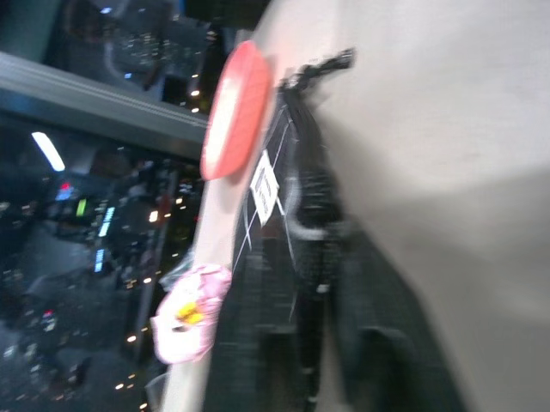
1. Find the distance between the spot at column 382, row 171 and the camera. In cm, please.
13.1
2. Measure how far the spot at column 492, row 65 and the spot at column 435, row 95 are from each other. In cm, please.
2.1
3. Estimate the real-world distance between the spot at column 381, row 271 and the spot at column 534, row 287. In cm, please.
3.5
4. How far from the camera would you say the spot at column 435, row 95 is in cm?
11.5
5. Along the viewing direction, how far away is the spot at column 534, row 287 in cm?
7.3
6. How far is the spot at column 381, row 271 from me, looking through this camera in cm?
6.8
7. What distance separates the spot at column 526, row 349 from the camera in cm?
7.1
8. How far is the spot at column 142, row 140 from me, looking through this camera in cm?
83.2
